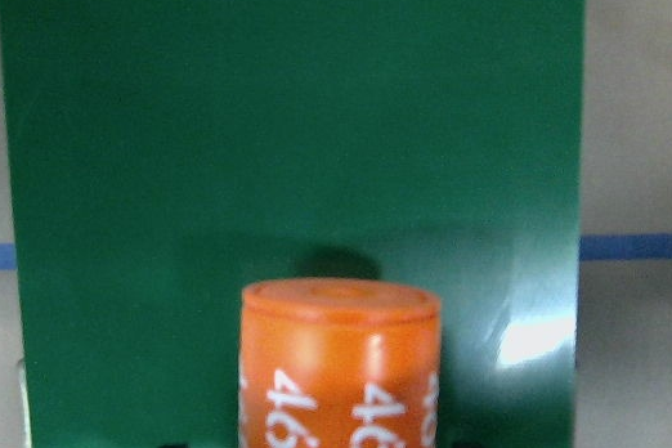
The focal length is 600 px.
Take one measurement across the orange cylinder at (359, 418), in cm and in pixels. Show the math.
True span: about 4.6 cm
Edges: (238, 417), (436, 419)
Span in pixels = sqrt((436 - 238)^2 + (419 - 417)^2) = 198 px
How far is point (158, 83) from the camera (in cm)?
14.8
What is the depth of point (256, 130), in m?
0.151
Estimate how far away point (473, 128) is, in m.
0.153
